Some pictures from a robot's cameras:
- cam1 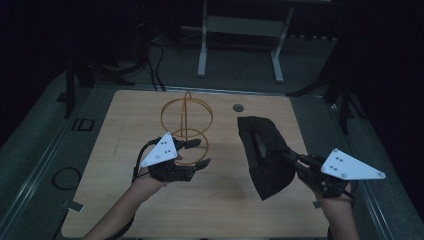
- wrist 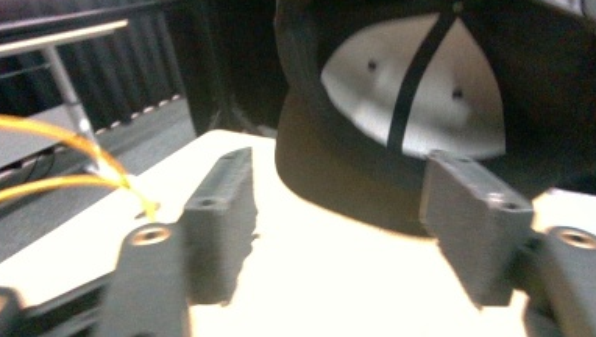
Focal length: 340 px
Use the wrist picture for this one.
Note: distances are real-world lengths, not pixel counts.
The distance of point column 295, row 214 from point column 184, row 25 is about 1.176 meters.
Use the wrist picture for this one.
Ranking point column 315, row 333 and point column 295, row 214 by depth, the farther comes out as point column 295, row 214.
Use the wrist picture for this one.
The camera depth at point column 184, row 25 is 1.350 meters.
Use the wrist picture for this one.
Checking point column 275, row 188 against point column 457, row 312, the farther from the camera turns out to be point column 275, row 188.
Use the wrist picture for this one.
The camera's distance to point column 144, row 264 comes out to 0.063 meters.
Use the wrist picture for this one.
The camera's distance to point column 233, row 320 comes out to 0.334 meters.
